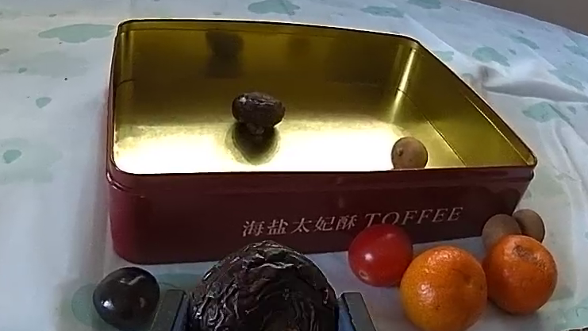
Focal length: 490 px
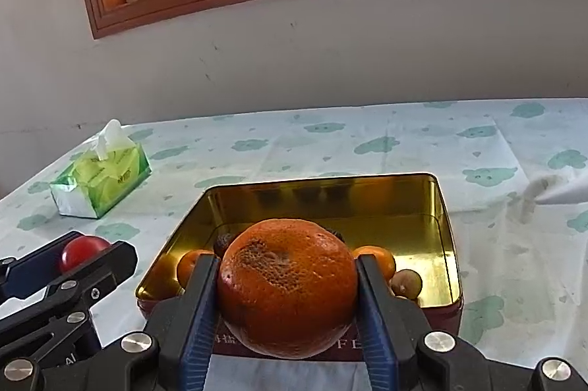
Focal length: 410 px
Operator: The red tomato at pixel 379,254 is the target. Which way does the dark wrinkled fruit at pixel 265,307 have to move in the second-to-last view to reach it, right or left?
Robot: right
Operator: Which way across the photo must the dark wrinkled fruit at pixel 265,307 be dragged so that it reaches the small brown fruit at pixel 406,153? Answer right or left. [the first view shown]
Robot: right
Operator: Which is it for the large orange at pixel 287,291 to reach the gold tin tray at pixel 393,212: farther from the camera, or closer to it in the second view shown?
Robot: farther
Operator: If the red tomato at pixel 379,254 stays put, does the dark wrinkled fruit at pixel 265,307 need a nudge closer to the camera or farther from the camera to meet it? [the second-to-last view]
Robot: farther
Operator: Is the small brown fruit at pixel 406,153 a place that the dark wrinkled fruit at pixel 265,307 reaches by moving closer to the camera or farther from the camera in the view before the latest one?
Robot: farther
